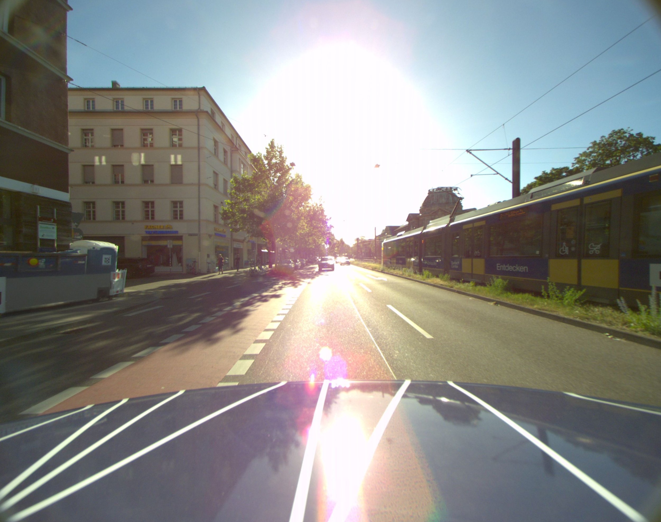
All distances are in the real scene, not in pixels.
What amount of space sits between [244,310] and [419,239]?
12.4m

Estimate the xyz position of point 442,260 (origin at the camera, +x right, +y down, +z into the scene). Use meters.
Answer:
(5.88, 0.00, 12.70)

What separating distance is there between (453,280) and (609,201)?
6709 mm

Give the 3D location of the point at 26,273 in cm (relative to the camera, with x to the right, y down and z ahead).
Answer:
(-883, 35, 684)

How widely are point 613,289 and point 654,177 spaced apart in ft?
7.38

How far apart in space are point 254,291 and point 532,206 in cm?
1138

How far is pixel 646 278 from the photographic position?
462 centimetres

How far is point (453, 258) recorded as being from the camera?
454 inches

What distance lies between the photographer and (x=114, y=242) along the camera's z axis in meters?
26.1

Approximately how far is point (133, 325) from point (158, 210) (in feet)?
66.0

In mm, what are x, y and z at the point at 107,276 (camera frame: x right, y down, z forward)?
(-8645, 621, 9202)

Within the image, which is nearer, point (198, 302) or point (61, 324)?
point (61, 324)

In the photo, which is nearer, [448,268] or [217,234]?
[448,268]

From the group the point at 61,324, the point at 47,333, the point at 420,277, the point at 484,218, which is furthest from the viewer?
the point at 420,277

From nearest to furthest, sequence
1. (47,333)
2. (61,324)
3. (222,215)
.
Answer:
(47,333) < (61,324) < (222,215)

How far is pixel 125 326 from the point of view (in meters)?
6.37

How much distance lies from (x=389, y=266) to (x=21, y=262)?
2183 cm

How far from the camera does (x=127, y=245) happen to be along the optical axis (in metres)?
22.3

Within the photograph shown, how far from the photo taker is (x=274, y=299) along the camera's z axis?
9658 mm

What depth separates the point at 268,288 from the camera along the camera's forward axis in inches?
517

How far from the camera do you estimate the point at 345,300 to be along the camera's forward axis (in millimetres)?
9030

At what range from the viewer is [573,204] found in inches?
236

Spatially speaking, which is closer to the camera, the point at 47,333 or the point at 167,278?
the point at 47,333
